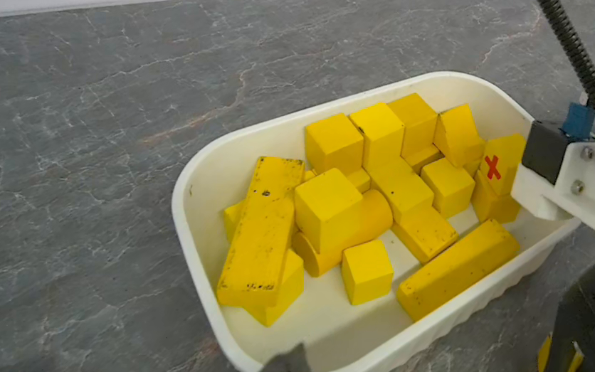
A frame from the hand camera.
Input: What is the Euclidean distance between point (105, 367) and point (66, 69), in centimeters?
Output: 26.0
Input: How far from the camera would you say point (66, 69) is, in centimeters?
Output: 47.6
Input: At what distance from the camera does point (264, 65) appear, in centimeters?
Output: 48.4
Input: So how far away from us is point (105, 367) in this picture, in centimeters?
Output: 31.6
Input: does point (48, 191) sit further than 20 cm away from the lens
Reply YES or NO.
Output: YES
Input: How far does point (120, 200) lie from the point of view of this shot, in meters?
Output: 0.387
